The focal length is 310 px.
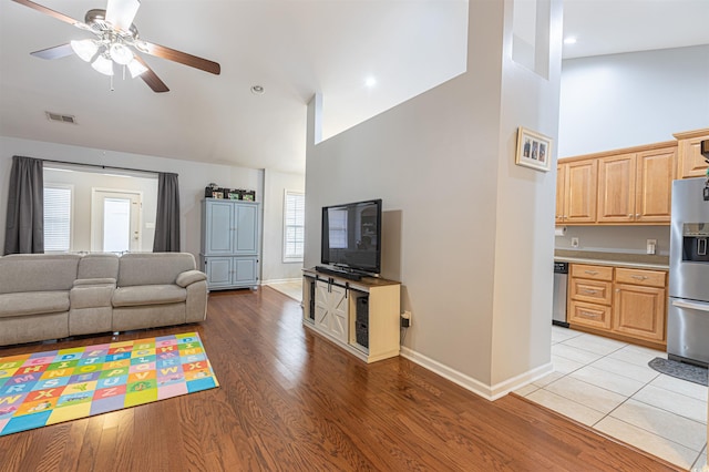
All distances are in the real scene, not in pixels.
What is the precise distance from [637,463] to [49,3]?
5.42 meters

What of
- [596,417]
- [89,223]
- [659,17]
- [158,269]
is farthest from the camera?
[89,223]

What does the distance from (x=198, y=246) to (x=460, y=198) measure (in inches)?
223

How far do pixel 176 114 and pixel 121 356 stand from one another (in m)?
3.52

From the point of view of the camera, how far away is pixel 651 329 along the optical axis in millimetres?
3213

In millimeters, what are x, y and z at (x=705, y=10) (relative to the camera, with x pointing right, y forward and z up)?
(3283, 2891, 2111)

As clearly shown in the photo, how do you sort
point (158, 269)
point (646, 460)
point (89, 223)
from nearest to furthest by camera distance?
point (646, 460) < point (158, 269) < point (89, 223)

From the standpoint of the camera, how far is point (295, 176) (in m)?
7.31

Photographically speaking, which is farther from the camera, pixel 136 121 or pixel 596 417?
pixel 136 121

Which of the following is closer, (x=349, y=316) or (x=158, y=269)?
(x=349, y=316)

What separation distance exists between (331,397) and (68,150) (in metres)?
6.25

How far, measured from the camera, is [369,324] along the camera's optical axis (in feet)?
9.18

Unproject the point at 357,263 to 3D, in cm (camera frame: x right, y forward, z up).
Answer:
(3, 329, -29)

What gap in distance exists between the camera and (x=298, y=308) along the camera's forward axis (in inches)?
189

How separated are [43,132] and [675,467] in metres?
7.79

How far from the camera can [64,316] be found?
3.22m

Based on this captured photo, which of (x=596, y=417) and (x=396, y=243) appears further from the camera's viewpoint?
(x=396, y=243)

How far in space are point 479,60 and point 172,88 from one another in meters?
3.80

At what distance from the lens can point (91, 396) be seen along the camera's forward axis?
216 centimetres

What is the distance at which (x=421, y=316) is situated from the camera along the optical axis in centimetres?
279

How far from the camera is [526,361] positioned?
2.49 metres

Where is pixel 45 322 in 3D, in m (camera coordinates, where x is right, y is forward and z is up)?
(-3.13, 3.13, -0.88)

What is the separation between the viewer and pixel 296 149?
6008 millimetres
